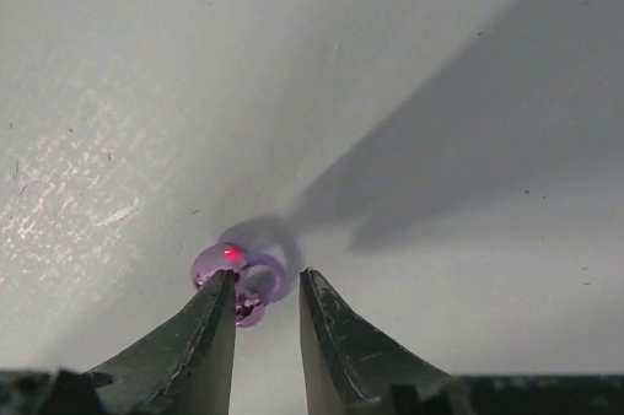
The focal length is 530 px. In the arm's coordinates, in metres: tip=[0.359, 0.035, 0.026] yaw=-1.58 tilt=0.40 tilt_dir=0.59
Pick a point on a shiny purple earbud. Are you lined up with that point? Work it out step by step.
Shiny purple earbud: at (226, 255)
Spot straight below the gripper: (278, 249)
Gap right in the picture ≈ -0.016 m
Gap up in the picture ≈ -0.004 m
Picture right, in the arm's axes = (cos(yaw), sin(yaw)) = (cos(-1.58), sin(-1.58)) = (-0.009, -1.000)
Picture up, in the arm's axes = (-sin(yaw), cos(yaw)) = (1.000, -0.009)
Move = gap right × picture right + gap up × picture up = -0.016 × (-0.009, -1.000) + (-0.004) × (1.000, -0.009) = (-0.004, 0.016) m
Target = tip + move = (0.359, 0.035) + (-0.004, 0.016) = (0.355, 0.051) m
Length of the move = √((-0.004)² + 0.016²) = 0.016 m
Lined up (within 0.02 m)? 0.016 < 0.02, so yes
